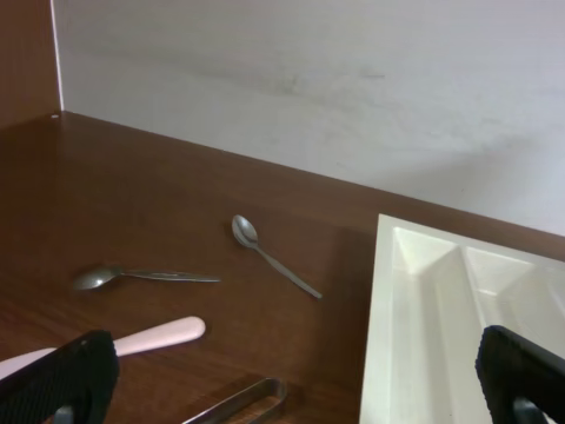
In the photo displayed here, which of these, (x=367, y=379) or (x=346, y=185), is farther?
(x=346, y=185)

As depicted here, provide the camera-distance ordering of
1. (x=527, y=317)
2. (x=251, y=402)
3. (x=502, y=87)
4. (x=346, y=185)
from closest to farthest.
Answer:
(x=251, y=402) → (x=527, y=317) → (x=502, y=87) → (x=346, y=185)

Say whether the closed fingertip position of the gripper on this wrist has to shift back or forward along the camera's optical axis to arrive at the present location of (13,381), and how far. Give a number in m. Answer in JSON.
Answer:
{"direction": "back", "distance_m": 0.026}

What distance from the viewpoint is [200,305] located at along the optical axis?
0.342m

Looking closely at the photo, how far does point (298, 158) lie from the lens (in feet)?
2.063

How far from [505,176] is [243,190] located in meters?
0.391

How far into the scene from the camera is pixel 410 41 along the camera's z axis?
0.516m

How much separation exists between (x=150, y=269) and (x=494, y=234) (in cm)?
46.5

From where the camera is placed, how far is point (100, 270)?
0.356 meters

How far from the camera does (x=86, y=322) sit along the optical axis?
309 millimetres

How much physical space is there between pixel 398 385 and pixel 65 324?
0.265 metres

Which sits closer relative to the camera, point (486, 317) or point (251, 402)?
point (251, 402)

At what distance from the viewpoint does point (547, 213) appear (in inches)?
22.17

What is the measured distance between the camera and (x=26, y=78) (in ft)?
2.011

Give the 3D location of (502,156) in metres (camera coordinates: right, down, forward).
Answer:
(0.323, -0.082, 0.545)

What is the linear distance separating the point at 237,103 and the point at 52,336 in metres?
0.430

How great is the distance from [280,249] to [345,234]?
95 millimetres

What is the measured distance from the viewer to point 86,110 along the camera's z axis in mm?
688

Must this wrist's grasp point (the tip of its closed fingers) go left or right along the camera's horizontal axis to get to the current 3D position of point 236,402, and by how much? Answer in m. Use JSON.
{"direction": "left", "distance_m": 0.036}

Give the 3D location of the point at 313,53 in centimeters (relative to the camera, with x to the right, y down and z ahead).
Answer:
(4.6, -23.0, 55.4)

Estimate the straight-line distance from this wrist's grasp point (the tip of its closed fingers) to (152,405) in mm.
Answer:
208

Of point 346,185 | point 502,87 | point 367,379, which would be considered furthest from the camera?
point 346,185

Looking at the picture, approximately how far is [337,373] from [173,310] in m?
0.147

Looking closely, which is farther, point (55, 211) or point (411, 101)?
point (411, 101)

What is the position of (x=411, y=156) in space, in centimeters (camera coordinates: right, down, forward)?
(19.9, -8.6, 58.0)

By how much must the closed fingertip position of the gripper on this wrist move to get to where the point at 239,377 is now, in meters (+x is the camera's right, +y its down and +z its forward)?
(-0.035, 0.089, 0.190)

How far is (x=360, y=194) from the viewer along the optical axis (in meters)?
0.588
